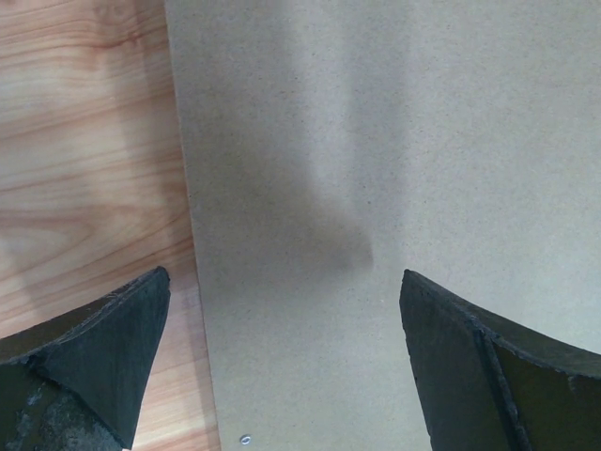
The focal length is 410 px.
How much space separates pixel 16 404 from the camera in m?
0.063

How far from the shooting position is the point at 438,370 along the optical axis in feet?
0.368

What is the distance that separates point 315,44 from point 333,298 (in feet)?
0.320

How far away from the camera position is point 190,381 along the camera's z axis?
17.2cm

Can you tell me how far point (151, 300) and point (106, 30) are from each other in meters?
0.083

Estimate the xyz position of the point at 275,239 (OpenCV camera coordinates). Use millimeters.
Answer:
(-9, 5, 154)

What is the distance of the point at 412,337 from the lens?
13.4cm

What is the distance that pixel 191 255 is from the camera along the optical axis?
0.499 feet

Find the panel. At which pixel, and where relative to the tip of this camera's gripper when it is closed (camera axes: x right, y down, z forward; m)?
(445, 141), offset (0.062, -0.051, 0.009)

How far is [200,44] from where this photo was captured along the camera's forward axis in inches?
4.87

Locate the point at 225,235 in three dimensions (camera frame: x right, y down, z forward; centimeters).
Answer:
(-2.7, 0.4, 14.8)

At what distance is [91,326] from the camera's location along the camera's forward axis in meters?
0.088

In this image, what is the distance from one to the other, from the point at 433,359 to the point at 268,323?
7.2cm

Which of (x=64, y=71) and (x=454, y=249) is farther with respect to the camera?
(x=454, y=249)

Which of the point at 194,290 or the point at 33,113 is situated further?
the point at 194,290

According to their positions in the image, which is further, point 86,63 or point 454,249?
point 454,249

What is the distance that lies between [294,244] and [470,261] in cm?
8.3

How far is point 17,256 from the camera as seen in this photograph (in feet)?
0.437
